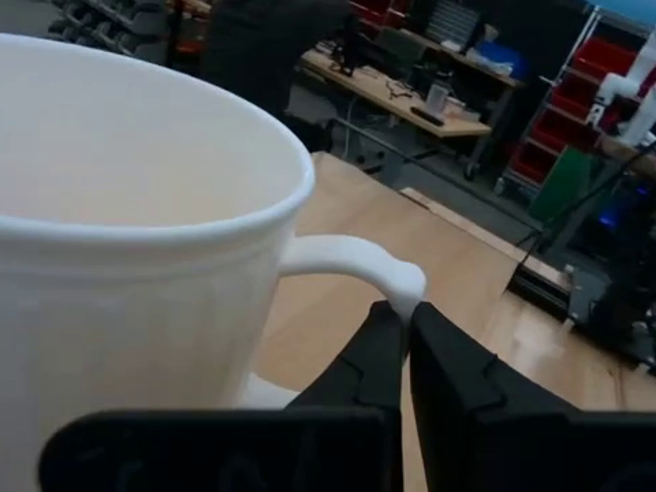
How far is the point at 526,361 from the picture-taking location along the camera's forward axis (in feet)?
1.617

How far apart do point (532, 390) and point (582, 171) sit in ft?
12.336

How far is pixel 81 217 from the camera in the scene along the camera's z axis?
0.439ft

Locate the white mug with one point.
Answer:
[108, 234]

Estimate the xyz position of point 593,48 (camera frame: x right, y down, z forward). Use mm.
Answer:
(2123, -1580, 3334)

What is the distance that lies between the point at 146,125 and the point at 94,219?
0.103ft

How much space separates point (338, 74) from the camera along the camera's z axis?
2120 mm

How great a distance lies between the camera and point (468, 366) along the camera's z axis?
0.069m

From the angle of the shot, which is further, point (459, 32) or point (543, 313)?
point (459, 32)

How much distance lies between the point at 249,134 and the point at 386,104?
1958 mm

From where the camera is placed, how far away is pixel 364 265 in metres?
0.101

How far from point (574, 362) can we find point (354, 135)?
9.083 ft

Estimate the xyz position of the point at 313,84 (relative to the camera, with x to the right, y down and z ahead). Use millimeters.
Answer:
(-97, -1189, 3280)

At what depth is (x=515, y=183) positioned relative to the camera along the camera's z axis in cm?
385.7

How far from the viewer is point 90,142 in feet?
0.429

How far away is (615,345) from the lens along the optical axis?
561 millimetres

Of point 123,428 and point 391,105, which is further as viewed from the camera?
point 391,105

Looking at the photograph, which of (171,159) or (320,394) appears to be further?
(171,159)
